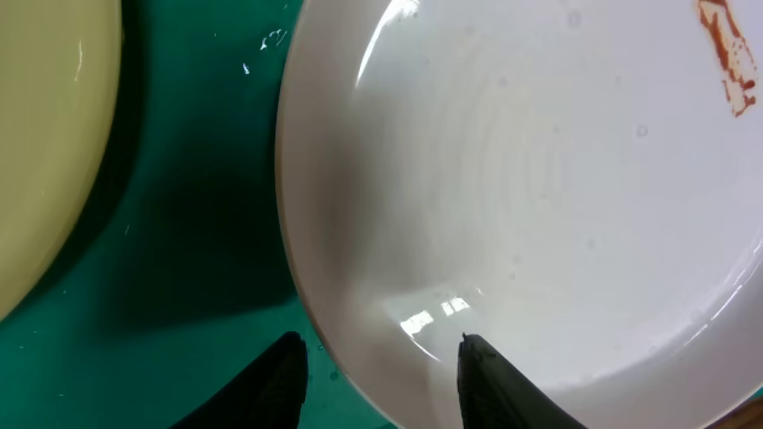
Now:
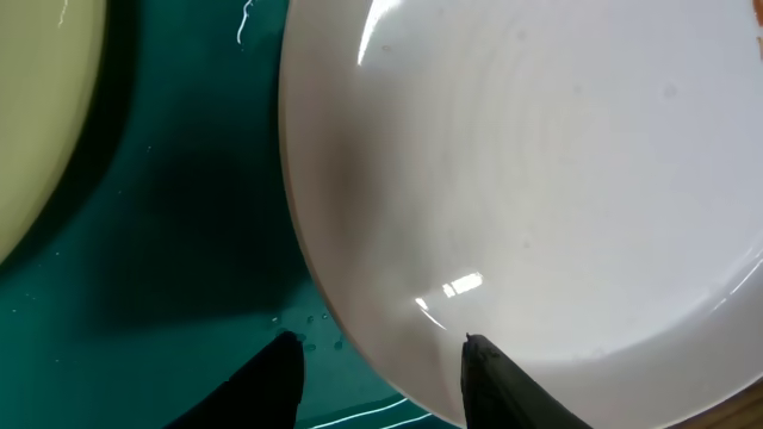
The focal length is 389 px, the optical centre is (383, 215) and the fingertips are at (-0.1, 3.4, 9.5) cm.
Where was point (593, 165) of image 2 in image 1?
[575, 196]
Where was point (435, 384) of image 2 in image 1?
[425, 413]
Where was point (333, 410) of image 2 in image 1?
out of view
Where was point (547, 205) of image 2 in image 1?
[533, 231]
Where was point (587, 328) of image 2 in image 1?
[573, 351]
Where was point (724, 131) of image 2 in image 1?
[697, 168]
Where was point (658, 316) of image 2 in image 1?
[642, 342]
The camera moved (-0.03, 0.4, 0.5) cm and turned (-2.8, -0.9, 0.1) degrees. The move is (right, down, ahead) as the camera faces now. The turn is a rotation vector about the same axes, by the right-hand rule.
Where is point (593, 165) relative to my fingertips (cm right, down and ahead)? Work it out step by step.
Match in image 1: (575, 196)
Lens distortion: small, but the point shifts too little to triangulate reliably
Depth ≈ 11.2 cm
Right of the camera = (x − centre x) × depth ÷ focal length = (593 − 383) × 11.2 ÷ 389 = 6.0 cm
Down from the camera = (y − centre y) × depth ÷ focal length = (165 − 215) × 11.2 ÷ 389 = -1.4 cm
From the fingertips = (right, down, depth) − fingertips = (6.0, -1.4, 11.2) − (-0.1, 3.4, 9.5) = (6.1, -4.8, 1.7) cm
If I closed now, would that point be between the fingertips? no
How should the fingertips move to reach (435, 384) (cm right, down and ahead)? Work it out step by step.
Match in image 1: (425, 413)
Lens distortion: small
With the camera's turn undone = (425, 413) rotated by (2.8, 0.9, -0.1) degrees = (430, 390)
Disparity in y = 390 − 384 = 6 px, too small to triangulate
Depth ≈ 11.2 cm
Right of the camera = (x − centre x) × depth ÷ focal length = (435 − 383) × 11.2 ÷ 389 = 1.5 cm
Down from the camera = (y − centre y) × depth ÷ focal length = (384 − 215) × 11.2 ÷ 389 = 4.9 cm
From the fingertips = (right, down, depth) − fingertips = (1.5, 4.9, 11.2) − (-0.1, 3.4, 9.5) = (1.6, 1.5, 1.7) cm
If I closed now, would that point be between the fingertips? no
